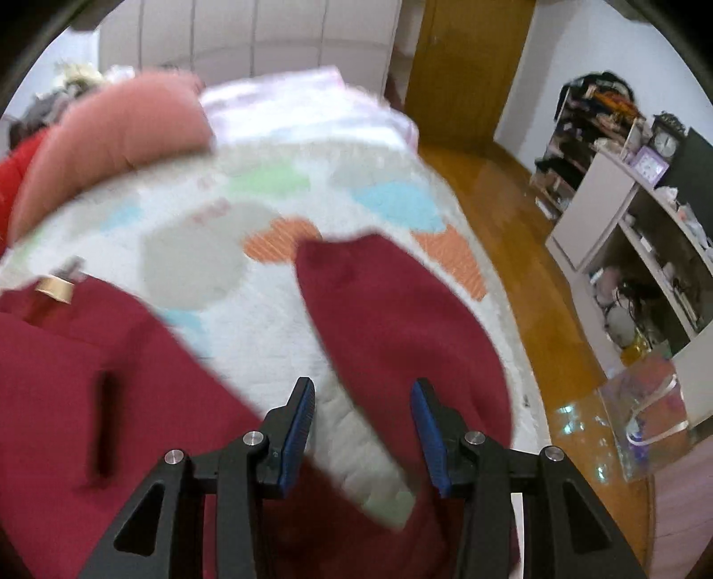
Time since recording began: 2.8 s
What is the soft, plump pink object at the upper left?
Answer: It is a cushion.
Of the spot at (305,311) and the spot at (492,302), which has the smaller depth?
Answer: the spot at (305,311)
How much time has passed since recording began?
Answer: 2.8 seconds have passed since recording began.
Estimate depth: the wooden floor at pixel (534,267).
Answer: approximately 112.5 cm
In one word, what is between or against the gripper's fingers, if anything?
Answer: Nothing
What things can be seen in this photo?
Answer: A bed with a patterned cover, dark red clothing, a pink cushion, a cabinet with shelves, a clear bag, a wooden floor and a door are in view.
